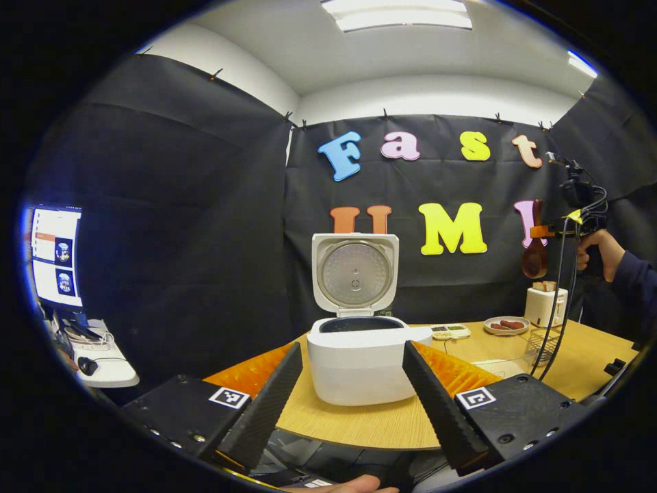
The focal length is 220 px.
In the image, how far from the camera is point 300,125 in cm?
135.9

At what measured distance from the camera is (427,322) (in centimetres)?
92.8

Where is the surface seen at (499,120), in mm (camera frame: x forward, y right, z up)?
(852, 1052, 958)

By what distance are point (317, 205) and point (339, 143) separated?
481 millimetres

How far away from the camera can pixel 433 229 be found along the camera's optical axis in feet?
3.25

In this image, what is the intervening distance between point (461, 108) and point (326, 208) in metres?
1.38

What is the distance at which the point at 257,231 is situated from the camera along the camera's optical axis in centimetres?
107.0

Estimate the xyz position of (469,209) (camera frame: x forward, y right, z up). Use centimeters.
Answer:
(92.5, 70.7, 21.9)

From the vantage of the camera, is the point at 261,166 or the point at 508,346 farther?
the point at 261,166

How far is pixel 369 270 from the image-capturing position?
587 mm

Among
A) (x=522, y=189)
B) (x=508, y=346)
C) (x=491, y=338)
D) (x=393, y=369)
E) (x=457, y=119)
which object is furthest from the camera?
(x=457, y=119)

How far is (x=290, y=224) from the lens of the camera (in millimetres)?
1212

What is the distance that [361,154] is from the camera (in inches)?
47.09

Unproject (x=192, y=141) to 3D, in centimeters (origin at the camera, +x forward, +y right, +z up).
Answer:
(70.4, -61.2, 50.9)

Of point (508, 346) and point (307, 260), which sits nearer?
point (508, 346)

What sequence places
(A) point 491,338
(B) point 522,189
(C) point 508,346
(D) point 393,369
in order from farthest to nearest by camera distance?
(B) point 522,189, (A) point 491,338, (C) point 508,346, (D) point 393,369

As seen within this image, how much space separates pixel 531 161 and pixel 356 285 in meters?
1.32

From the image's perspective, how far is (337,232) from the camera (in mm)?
1171

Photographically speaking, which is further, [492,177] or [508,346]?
[492,177]

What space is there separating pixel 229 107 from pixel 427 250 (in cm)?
132.4

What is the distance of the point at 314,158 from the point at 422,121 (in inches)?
29.19

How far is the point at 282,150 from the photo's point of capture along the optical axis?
1213mm

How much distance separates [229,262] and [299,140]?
3.196ft
